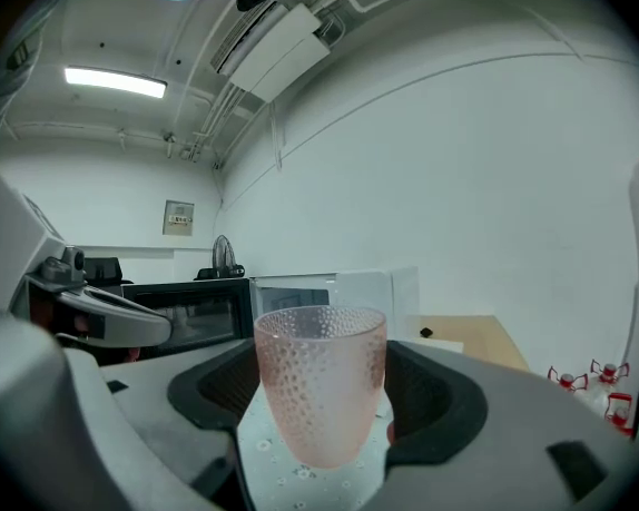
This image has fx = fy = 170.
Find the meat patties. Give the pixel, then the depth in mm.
No meat patties in view, so I can't say.

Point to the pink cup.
(322, 384)

